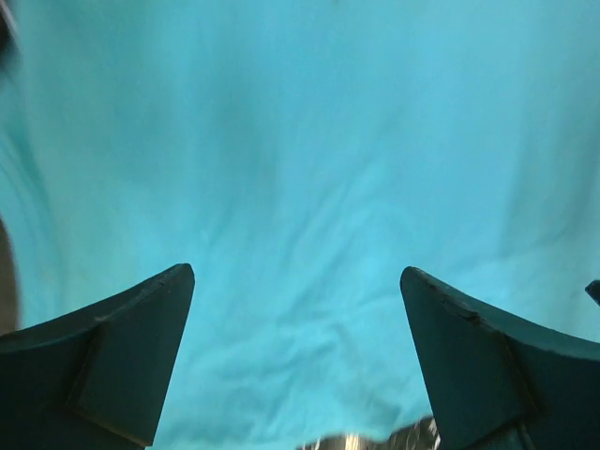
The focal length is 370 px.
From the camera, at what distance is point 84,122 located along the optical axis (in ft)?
0.762

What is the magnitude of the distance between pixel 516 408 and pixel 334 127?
23.8 cm

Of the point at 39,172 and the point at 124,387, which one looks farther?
the point at 39,172

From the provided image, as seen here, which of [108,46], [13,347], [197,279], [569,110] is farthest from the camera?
[569,110]

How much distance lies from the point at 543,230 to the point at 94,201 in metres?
0.404

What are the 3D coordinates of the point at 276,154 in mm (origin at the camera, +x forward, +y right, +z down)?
(272, -19, -55)

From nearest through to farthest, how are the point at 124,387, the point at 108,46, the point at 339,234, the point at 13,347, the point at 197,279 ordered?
the point at 13,347 < the point at 124,387 < the point at 108,46 < the point at 197,279 < the point at 339,234

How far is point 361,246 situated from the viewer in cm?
30.9

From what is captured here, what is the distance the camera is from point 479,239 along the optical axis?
345 millimetres

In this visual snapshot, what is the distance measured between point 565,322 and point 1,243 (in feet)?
1.734

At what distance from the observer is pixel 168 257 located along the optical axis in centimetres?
26.5

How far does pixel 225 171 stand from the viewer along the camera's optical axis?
26.4 centimetres

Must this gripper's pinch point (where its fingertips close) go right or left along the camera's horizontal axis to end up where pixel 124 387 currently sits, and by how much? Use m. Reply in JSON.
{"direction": "left", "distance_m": 0.044}

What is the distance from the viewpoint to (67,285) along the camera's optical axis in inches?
9.83

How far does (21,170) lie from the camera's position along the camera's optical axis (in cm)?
22.8

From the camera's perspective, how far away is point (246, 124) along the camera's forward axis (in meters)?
0.261

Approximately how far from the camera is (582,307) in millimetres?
408

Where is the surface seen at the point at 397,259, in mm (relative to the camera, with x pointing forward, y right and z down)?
(322, 85, 27)

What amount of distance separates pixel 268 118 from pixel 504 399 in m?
0.231

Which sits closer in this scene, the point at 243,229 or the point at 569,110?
the point at 243,229

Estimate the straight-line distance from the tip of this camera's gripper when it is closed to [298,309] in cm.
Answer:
16.1

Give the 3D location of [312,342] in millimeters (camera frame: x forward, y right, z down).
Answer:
(313, 10, 98)

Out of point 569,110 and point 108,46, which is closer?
point 108,46

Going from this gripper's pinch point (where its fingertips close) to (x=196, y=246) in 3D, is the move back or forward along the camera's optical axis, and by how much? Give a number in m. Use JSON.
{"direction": "forward", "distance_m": 0.120}

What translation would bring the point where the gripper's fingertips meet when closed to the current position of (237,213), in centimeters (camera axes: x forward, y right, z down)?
(12.3, -4.6, -3.1)

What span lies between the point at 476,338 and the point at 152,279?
98 millimetres

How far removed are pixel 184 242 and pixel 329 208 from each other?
4.49 inches
